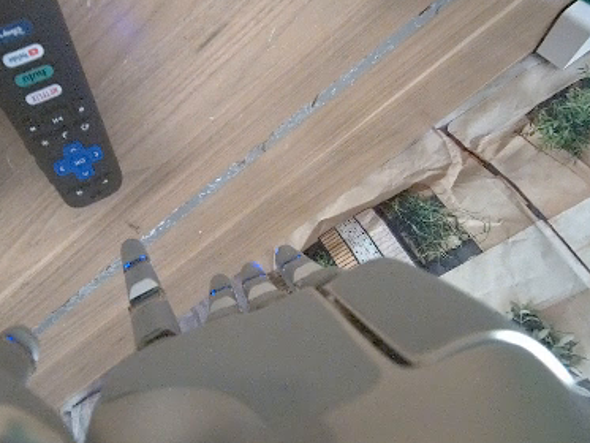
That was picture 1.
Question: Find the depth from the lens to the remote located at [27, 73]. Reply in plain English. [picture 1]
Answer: From the look of it, the remote located at [27, 73] is 5.1 inches from the camera.

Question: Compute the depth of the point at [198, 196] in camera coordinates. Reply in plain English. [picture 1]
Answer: The distance between the lens and the point at [198, 196] is 12.8 inches.

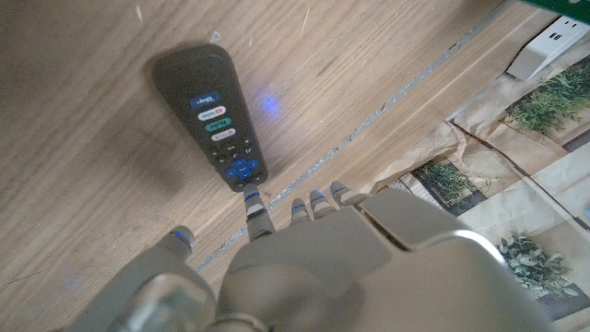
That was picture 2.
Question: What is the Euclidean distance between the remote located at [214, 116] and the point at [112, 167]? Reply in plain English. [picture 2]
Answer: The straight-line distance between the remote located at [214, 116] and the point at [112, 167] is 3.1 inches.

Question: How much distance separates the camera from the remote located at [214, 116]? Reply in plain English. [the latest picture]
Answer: From the lens, the remote located at [214, 116] is about 5.2 inches away.

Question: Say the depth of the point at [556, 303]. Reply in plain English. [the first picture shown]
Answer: Seen from the camera, the point at [556, 303] lies at a depth of 19.4 inches.

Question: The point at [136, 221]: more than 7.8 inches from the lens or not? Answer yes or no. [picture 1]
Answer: Yes.

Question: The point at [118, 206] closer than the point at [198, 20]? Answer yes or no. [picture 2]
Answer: No.

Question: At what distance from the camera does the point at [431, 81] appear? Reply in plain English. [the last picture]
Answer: The camera's distance to the point at [431, 81] comes out to 12.2 inches.

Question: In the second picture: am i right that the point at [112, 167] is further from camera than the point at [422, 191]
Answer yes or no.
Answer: No.

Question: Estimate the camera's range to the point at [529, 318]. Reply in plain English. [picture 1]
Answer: From the look of it, the point at [529, 318] is 19.5 inches from the camera.

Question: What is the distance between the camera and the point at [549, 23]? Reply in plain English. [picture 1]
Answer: Relative to the camera, the point at [549, 23] sits at a depth of 22.2 inches.

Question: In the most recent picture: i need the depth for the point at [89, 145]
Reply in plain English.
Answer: The point at [89, 145] is at a depth of 4.8 inches.

